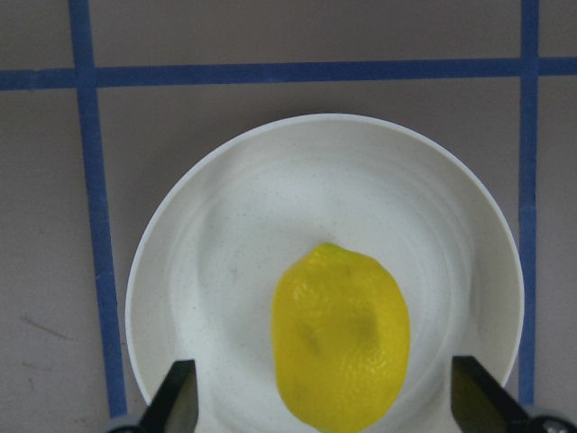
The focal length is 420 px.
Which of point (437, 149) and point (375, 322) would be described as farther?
point (437, 149)

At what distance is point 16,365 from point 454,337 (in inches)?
9.45

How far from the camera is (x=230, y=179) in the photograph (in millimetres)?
209

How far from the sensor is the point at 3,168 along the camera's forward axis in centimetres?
21.3

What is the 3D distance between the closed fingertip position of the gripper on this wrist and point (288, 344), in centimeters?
2.0

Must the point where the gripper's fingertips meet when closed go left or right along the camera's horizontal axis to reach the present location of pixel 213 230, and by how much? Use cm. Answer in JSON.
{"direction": "left", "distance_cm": 5.2}

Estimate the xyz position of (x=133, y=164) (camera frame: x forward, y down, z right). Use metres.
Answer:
(0.217, -0.027, -0.081)

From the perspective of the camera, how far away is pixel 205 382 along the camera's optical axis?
0.742 ft

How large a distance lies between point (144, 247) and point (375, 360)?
114 mm

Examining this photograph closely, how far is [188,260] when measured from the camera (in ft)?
0.714

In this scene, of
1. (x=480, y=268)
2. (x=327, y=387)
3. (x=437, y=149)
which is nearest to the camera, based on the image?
(x=327, y=387)

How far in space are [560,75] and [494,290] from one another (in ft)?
0.400

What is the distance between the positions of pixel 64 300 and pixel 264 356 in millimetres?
111

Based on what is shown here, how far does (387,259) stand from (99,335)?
0.161m

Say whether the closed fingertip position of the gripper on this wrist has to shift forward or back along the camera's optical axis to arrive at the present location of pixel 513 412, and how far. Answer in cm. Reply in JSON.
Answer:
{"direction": "back", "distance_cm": 5.0}

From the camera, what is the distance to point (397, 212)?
0.735 ft

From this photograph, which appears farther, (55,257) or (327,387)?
(55,257)

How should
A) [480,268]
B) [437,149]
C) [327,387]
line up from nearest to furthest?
[327,387] < [437,149] < [480,268]

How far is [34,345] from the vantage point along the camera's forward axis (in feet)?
0.738

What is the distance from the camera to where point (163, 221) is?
0.197 meters

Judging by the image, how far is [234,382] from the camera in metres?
0.230

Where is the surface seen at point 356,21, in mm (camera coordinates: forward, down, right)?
(215, -100, 34)

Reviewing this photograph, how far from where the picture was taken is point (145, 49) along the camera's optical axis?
0.691ft

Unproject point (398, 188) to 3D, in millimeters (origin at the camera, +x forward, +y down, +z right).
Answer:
(221, -14, 57)

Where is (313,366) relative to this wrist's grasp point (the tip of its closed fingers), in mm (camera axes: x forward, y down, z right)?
(9, 3, -3)

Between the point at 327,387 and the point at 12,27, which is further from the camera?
the point at 12,27

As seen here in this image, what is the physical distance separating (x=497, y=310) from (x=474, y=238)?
0.040m
